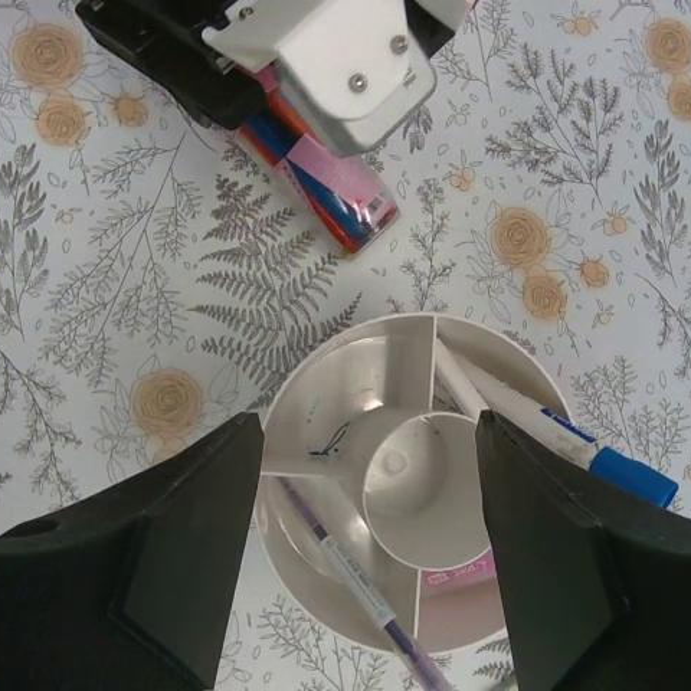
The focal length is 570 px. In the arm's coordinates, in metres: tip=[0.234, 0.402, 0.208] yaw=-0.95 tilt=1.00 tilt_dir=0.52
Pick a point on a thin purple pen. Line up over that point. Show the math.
Thin purple pen: pixel (387, 622)
Going straight down, the gripper lands at: (325, 421)
Gap right in the image ≈ 0.023 m
Gap up in the image ≈ -0.084 m
Image right, in the arm's axes = (cos(yaw), sin(yaw)) = (cos(-0.95), sin(-0.95)) = (0.582, -0.813)
Image up, in the arm's axes = (-sin(yaw), cos(yaw)) = (0.813, 0.582)
Move = gap right * image right + gap up * image up = 0.023 * (0.582, -0.813) + (-0.084) * (0.813, 0.582) = (-0.055, -0.068) m
Goal = tip + move = (0.234, 0.402) + (-0.055, -0.068) = (0.179, 0.334) m
Distance to move = sqrt((-0.055)^2 + (-0.068)^2) = 0.087 m
Lined up before moving (within 0.02 m)? 0.087 >= 0.02, so no
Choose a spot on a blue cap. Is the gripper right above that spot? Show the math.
Blue cap: pixel (626, 474)
Going straight down, the gripper lands at: (325, 421)
Gap right in the image ≈ 0.117 m
Gap up in the image ≈ -0.020 m
Image right, in the arm's axes = (cos(yaw), sin(yaw)) = (cos(-0.95), sin(-0.95)) = (0.582, -0.813)
Image up, in the arm's axes = (-sin(yaw), cos(yaw)) = (0.813, 0.582)
Move = gap right * image right + gap up * image up = 0.117 * (0.582, -0.813) + (-0.020) * (0.813, 0.582) = (0.052, -0.107) m
Goal = tip + move = (0.234, 0.402) + (0.052, -0.107) = (0.286, 0.295) m
Distance to move = sqrt(0.052^2 + (-0.107)^2) = 0.119 m
Lined up (within 0.02 m)? 0.119 >= 0.02, so no
